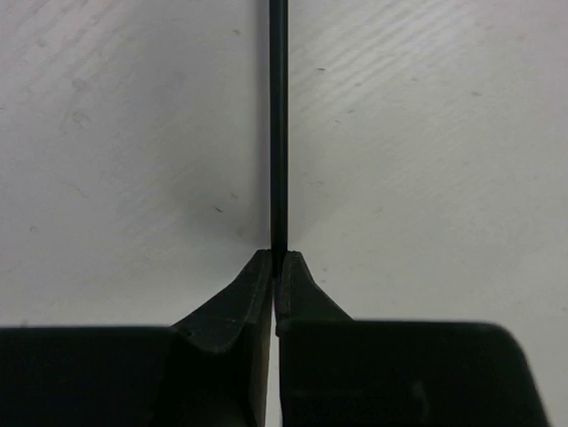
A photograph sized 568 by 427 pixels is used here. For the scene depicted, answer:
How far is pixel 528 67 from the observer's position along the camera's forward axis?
12.8cm

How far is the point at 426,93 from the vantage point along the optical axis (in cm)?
12.8

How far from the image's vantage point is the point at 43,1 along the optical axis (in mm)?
101

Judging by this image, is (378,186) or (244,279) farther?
(378,186)

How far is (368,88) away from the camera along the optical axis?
0.125 metres

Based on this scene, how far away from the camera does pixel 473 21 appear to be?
4.64 inches

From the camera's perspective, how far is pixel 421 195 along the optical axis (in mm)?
150

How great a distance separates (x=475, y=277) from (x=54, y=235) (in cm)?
17.6

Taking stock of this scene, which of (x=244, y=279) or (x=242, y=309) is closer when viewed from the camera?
(x=242, y=309)

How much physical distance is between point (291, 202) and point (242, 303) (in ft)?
0.190

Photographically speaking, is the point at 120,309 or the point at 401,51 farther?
the point at 120,309

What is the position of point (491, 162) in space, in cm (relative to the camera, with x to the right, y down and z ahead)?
(7.9, -1.9, 14.6)

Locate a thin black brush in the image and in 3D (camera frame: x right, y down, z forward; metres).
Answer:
[278,111], at (-0.002, -0.032, 0.122)

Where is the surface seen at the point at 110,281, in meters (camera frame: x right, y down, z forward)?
(-0.067, 0.026, 0.152)

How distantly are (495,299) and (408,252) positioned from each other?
64 millimetres

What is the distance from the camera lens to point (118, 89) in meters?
0.115

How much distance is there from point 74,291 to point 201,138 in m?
0.081

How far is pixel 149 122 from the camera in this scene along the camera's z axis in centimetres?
12.1
